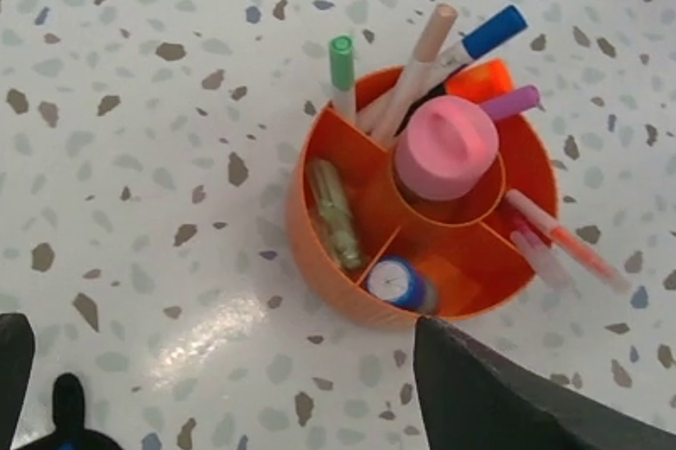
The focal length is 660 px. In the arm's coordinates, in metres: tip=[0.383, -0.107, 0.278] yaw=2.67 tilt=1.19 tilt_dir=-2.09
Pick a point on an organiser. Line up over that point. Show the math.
Organiser: pixel (457, 241)
Where the gripper would land: (182, 410)
Gap right in the picture ≈ 0.149 m
Gap up in the picture ≈ 0.087 m
Picture right, in the arm's axes = (cos(yaw), sin(yaw)) = (cos(2.67), sin(2.67)) = (-0.891, 0.454)
Picture up, in the arm's axes = (-sin(yaw), cos(yaw)) = (-0.454, -0.891)
Move = gap right × picture right + gap up × picture up = 0.149 × (-0.891, 0.454) + 0.087 × (-0.454, -0.891) = (-0.172, -0.010) m
Goal = tip + move = (0.383, -0.107) + (-0.172, -0.010) = (0.211, -0.117) m
Distance to move = √((-0.172)² + (-0.010)²) = 0.172 m
Lined up before the move (within 0.02 m)? 0.172 ≥ 0.02, so no
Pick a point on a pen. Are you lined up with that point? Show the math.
Pen: pixel (341, 51)
Where the gripper would land: (182, 410)
Gap right in the picture ≈ 0.067 m
Gap up in the picture ≈ 0.162 m
Picture right, in the arm's axes = (cos(yaw), sin(yaw)) = (cos(2.67), sin(2.67)) = (-0.891, 0.454)
Picture up, in the arm's axes = (-sin(yaw), cos(yaw)) = (-0.454, -0.891)
Move = gap right × picture right + gap up × picture up = 0.067 × (-0.891, 0.454) + 0.162 × (-0.454, -0.891) = (-0.133, -0.114) m
Goal = tip + move = (0.383, -0.107) + (-0.133, -0.114) = (0.250, -0.221) m
Distance to move = √((-0.133)² + (-0.114)²) = 0.175 m
Lined up (within 0.02 m)? 0.175 ≥ 0.02, so no
